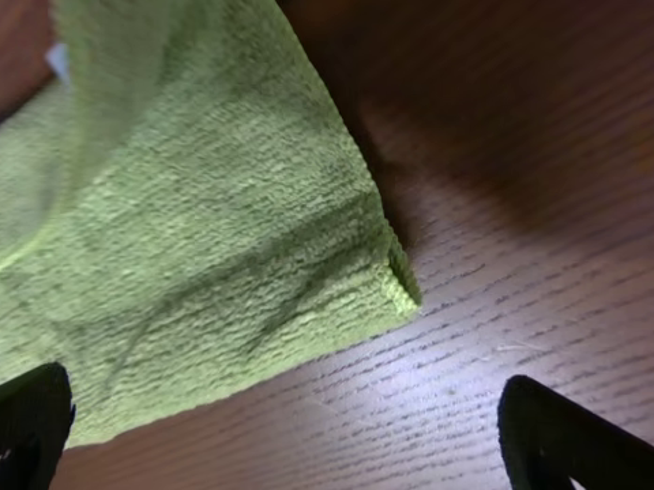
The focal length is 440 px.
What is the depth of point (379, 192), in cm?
13.3
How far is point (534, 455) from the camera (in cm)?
8.2
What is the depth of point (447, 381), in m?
0.143
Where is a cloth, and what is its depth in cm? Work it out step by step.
Location: (149, 244)
Edge pixels: (41, 95), (173, 413)
Size in the image = sqrt((173 - 41)^2 + (413 - 95)^2) = 344 px
Real size: about 12.0 cm
Distance = focal length * real size / size in the image = 440 * 12.0 / 344 = 15.3 cm
